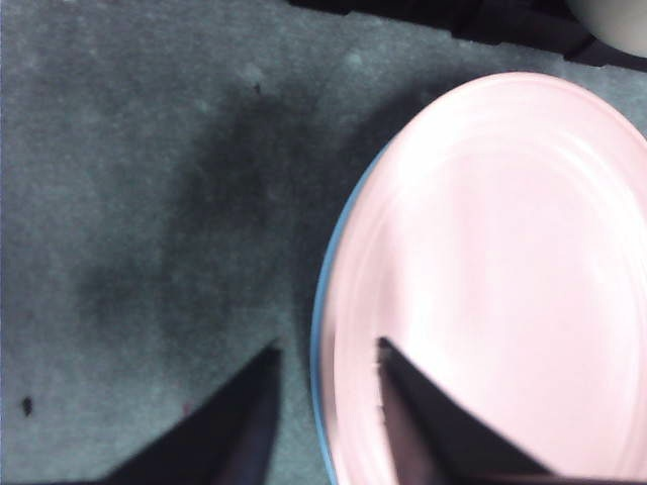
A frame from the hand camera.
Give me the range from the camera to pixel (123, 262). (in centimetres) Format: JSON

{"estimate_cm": 14.3}

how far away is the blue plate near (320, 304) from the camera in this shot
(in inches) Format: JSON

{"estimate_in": 5.4}

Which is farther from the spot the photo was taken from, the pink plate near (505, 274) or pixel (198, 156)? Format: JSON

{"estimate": "pink plate near (505, 274)"}

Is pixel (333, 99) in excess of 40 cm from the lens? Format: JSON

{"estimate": false}

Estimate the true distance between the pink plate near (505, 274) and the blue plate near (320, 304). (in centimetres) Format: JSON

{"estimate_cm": 9.6}

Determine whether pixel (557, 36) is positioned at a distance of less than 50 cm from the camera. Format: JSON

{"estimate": true}

